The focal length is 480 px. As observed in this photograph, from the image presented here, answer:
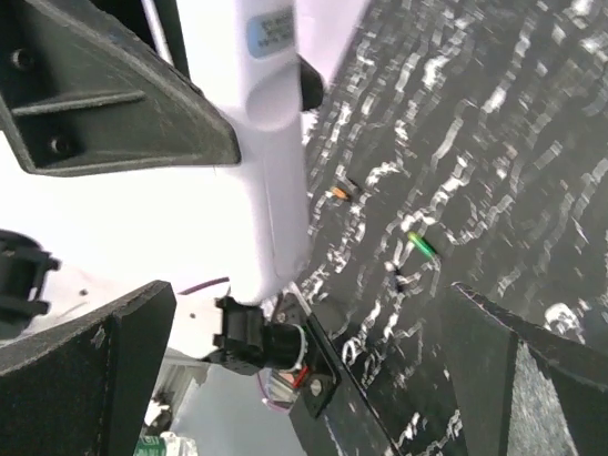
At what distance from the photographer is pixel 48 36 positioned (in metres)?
0.156

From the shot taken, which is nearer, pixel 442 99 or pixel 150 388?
pixel 150 388

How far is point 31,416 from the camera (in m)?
0.079

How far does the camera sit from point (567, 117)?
40.5 centimetres

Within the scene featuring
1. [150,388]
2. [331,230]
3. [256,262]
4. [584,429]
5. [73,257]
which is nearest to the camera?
[584,429]

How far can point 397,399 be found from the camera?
0.492 meters

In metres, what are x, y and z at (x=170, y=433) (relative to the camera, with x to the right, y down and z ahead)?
(-0.275, 0.425, 1.002)

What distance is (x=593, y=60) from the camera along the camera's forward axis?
15.69 inches

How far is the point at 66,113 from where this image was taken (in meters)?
0.171

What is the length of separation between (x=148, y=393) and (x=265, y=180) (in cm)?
7.5

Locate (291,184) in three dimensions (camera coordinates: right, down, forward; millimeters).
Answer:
(-4, -16, 175)

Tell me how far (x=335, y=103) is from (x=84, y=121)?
65.5 cm

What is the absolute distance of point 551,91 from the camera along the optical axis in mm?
428

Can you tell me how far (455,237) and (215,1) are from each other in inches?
15.73

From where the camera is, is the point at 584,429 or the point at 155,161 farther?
the point at 155,161

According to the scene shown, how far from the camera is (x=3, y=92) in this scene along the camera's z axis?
0.159 metres

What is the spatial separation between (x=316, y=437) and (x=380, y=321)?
0.575 feet

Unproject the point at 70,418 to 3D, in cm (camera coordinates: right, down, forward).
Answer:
(-4.3, 3.6, 9.1)

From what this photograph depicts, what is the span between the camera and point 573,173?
387mm

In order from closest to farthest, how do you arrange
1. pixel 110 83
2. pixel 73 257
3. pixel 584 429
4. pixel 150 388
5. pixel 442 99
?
pixel 584 429 → pixel 150 388 → pixel 110 83 → pixel 442 99 → pixel 73 257

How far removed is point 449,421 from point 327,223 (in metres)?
0.346

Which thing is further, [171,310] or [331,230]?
[331,230]

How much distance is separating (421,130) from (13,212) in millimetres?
625
